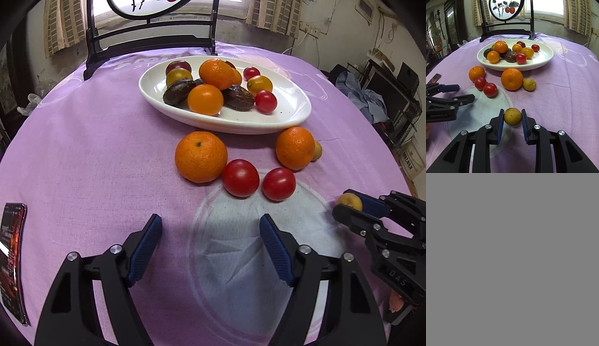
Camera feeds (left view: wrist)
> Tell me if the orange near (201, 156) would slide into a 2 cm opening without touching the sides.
No
